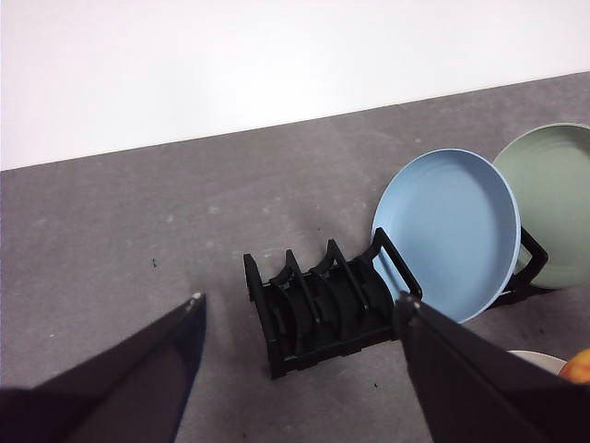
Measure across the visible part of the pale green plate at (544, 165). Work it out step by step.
Actual size ≈ 20.1 cm
Opposite edges: (542, 126), (542, 286)
Size in the image = 286 - 126 = 160 px
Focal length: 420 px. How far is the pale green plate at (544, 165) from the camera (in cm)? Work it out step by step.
Depth = focal length × actual size / size in the image = 420 × 20.1 / 160 = 52.8 cm
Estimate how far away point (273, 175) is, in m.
0.722
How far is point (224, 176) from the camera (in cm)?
71.8
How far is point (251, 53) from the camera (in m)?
0.724
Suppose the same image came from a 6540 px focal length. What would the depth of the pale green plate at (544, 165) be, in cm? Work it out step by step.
Depth = focal length × actual size / size in the image = 6540 × 20.1 / 160 = 821.6 cm
